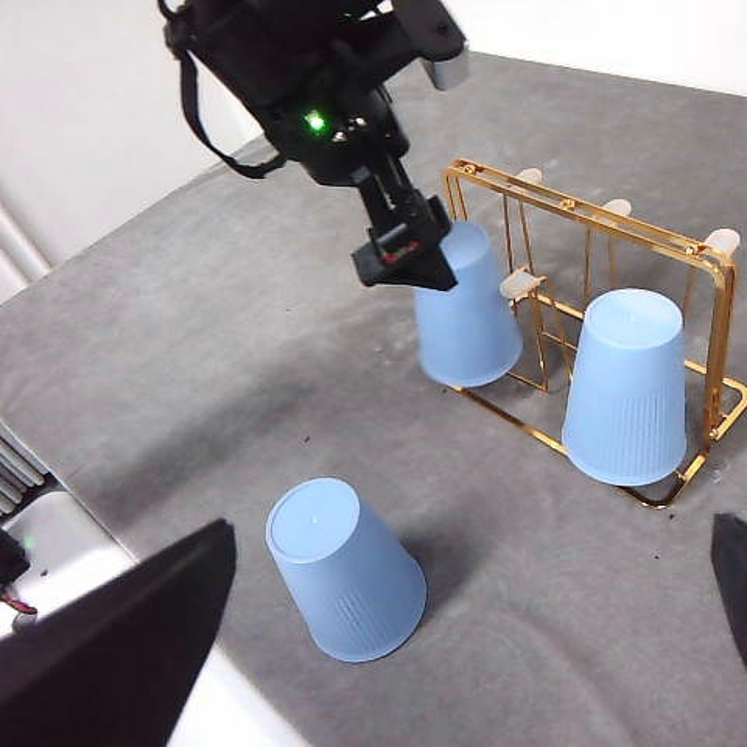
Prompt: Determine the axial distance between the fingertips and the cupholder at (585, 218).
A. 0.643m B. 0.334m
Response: B. 0.334m

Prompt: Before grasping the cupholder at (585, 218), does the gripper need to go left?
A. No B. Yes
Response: A. No

